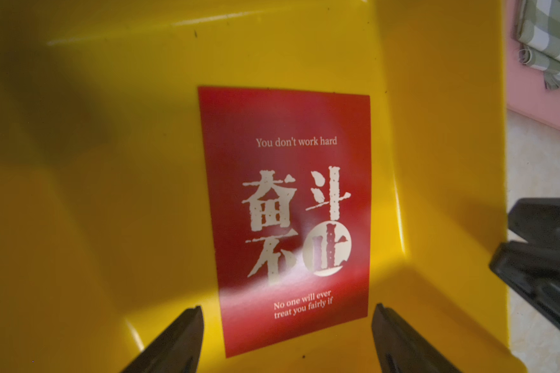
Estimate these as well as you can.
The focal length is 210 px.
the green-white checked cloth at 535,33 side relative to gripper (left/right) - right
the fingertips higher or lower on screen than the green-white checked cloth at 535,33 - lower
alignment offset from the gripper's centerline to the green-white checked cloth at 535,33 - right: 297 mm; up: 131 mm
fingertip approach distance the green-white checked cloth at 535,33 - 241 mm
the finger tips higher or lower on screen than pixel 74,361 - higher
